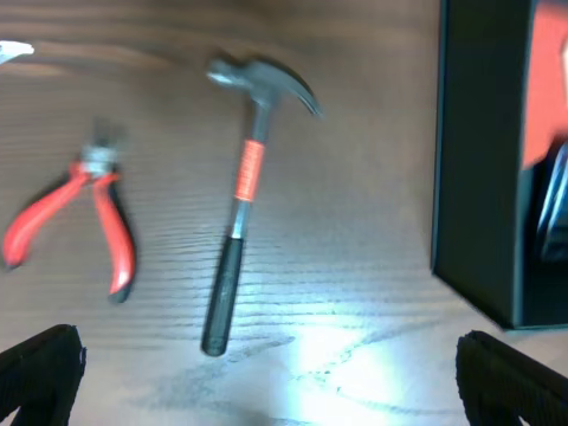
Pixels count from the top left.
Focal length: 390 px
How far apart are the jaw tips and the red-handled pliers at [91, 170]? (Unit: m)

Roughly 0.178 metres.

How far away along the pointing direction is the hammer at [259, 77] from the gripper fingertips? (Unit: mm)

Roughly 161 millimetres.

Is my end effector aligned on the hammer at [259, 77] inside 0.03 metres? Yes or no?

No.

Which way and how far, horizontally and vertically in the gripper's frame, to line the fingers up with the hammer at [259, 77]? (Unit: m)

Left by 0.006 metres, up by 0.045 metres.

